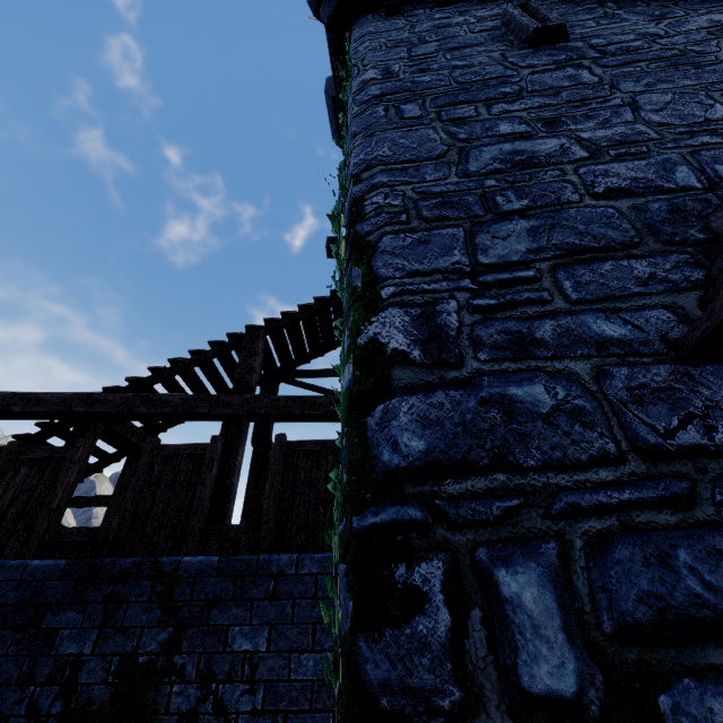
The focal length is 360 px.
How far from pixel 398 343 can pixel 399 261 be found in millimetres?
789

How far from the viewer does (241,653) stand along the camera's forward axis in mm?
3059

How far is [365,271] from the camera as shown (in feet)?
9.14

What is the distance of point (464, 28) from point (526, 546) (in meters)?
7.80

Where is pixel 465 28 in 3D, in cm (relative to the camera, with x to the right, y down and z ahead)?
(173, -551, 599)

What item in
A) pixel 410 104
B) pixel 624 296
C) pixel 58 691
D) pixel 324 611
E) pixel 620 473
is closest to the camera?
pixel 620 473

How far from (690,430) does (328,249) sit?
6015mm

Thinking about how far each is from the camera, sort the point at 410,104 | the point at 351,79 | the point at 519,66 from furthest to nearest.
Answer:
1. the point at 351,79
2. the point at 519,66
3. the point at 410,104

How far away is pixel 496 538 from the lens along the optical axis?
1540 millimetres

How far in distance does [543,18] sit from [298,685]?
28.2 ft

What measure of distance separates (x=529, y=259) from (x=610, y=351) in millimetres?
870

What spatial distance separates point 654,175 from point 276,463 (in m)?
5.04

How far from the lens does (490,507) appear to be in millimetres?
1614

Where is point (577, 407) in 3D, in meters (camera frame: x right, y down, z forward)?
(1.10, 0.23, 1.84)

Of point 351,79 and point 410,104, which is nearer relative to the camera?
point 410,104

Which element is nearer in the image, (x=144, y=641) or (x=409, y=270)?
(x=409, y=270)

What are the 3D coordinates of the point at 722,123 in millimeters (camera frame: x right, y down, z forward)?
(3261, -2148, 3266)

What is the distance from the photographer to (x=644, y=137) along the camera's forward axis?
3295 millimetres

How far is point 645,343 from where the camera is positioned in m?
2.01

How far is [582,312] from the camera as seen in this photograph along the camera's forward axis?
86.5 inches

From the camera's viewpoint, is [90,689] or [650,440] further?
[90,689]

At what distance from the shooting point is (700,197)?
2697mm

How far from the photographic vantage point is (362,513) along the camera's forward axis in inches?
69.4
